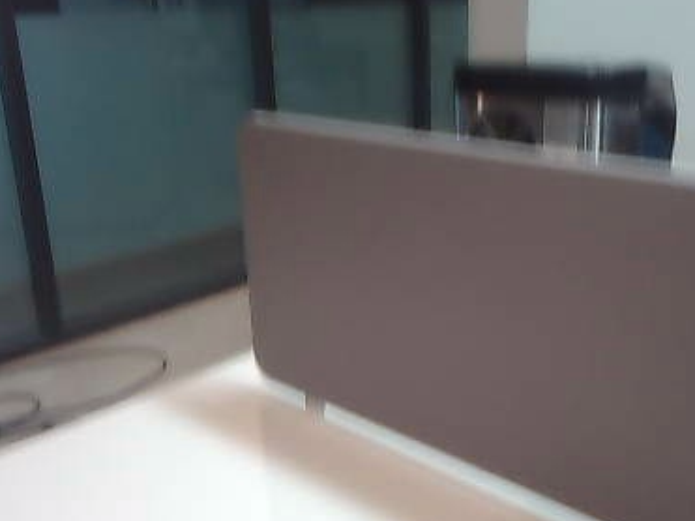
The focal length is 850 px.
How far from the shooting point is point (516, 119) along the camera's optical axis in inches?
48.19

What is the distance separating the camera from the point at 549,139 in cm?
119.4

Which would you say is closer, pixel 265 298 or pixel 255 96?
pixel 265 298

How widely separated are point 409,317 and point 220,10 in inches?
110.72

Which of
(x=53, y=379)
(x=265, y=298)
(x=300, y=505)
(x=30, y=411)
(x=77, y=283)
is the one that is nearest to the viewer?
(x=300, y=505)

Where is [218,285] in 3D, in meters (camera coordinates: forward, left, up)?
(3.573, 0.529, -0.105)

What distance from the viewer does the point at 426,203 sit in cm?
79.5

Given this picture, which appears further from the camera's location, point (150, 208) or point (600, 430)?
point (150, 208)

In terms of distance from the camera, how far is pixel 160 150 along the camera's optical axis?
10.911ft

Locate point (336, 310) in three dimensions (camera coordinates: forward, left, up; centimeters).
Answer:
(93.7, 1.2, -5.5)

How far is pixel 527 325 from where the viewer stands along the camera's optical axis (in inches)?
29.42

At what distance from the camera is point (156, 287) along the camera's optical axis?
3.41m

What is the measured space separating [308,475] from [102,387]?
1986 millimetres

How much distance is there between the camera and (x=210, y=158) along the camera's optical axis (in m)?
3.50

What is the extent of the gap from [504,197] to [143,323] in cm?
269.1

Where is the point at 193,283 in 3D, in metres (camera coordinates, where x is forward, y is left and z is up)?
(3.496, 0.613, -0.095)

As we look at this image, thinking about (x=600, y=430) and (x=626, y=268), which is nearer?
(x=626, y=268)

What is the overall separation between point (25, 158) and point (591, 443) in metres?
2.58

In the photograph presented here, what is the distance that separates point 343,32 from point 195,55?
0.77 m

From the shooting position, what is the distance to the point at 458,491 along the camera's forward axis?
850 millimetres

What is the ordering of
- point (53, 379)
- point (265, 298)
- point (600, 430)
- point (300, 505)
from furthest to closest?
point (53, 379)
point (265, 298)
point (300, 505)
point (600, 430)

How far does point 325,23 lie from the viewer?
3.76m

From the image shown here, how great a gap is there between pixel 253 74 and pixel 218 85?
166mm
